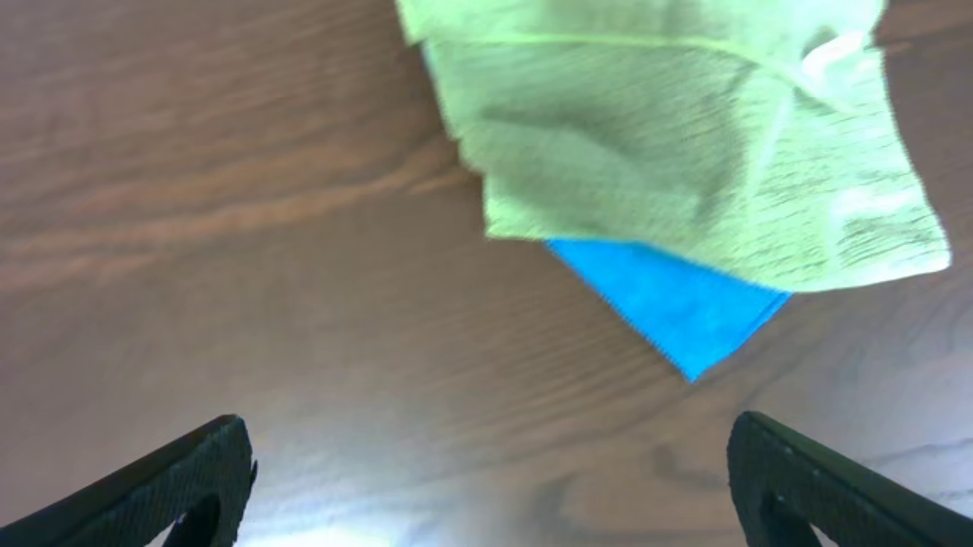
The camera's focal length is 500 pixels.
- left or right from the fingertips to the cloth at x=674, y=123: Right.
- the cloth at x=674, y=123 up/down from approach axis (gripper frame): 3.3 centimetres up.
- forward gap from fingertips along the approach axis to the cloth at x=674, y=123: 20.6 centimetres.
